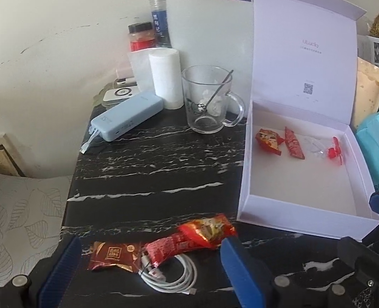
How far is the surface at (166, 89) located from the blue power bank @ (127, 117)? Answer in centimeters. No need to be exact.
10 centimeters
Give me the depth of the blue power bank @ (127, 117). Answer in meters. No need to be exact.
0.41 meters
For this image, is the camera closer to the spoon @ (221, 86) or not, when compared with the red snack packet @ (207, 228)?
Nope
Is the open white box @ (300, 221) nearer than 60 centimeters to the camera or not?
Yep
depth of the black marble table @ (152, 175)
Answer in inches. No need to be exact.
13 inches
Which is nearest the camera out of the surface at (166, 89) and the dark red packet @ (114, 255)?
The dark red packet @ (114, 255)
